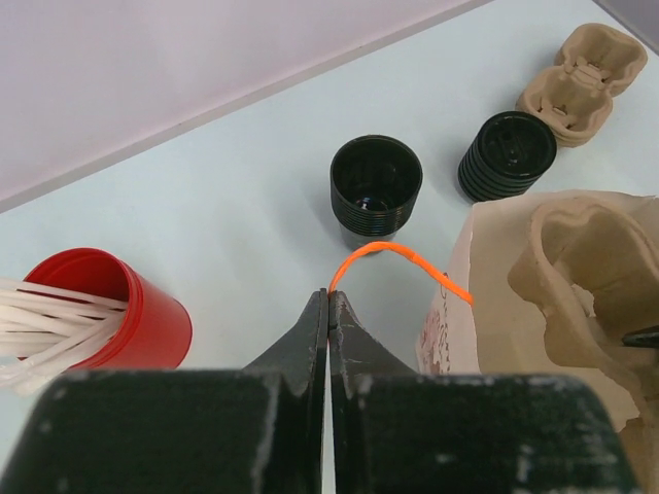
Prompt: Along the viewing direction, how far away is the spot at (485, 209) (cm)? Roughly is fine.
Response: Seen from the camera, the spot at (485, 209) lies at a depth of 25cm.

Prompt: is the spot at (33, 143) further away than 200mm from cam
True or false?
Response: true

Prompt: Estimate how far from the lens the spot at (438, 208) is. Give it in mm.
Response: The estimated depth of the spot at (438, 208) from the camera is 533mm.

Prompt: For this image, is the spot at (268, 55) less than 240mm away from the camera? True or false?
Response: false

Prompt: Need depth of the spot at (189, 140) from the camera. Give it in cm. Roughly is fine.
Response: From the viewpoint of this photo, the spot at (189, 140) is 58cm away.

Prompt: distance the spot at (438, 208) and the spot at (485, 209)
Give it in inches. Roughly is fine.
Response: A string stretched from the spot at (438, 208) to the spot at (485, 209) would measure 11in.

